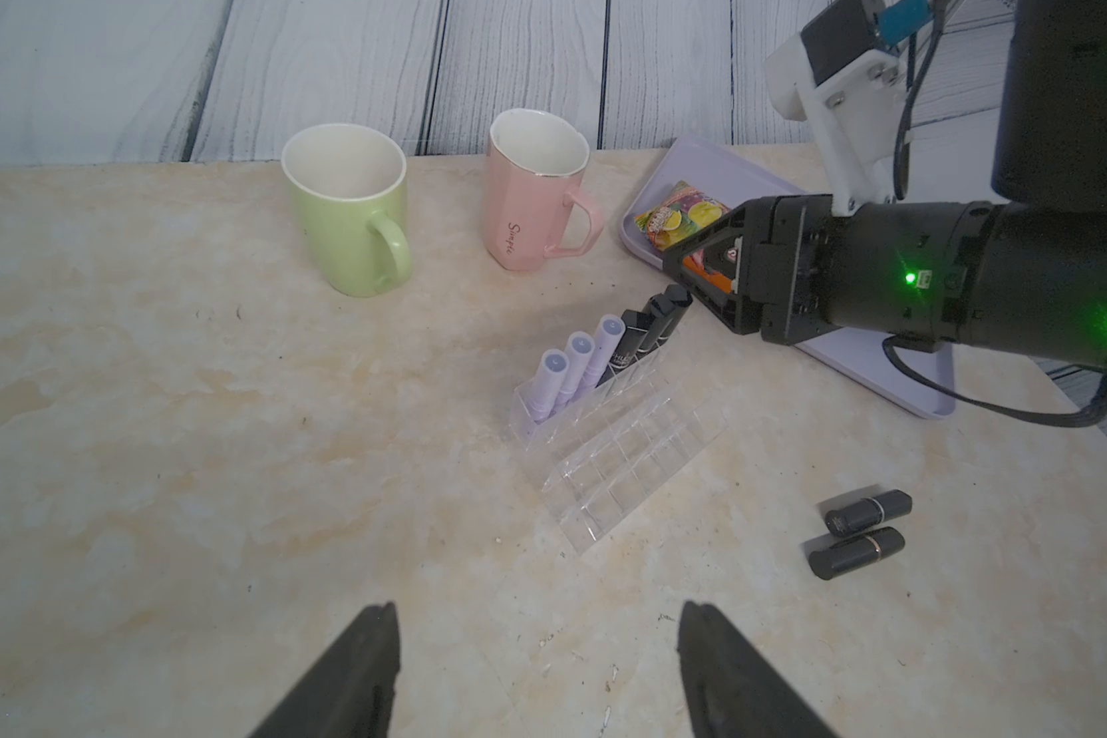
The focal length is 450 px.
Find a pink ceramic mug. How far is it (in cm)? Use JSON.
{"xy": [539, 152], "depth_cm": 38.3}
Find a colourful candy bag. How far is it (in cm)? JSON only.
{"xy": [686, 210], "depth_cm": 47.0}
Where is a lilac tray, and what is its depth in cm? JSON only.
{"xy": [699, 163], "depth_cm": 58.3}
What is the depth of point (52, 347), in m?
0.297
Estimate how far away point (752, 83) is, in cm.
61.7
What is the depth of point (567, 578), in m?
0.291
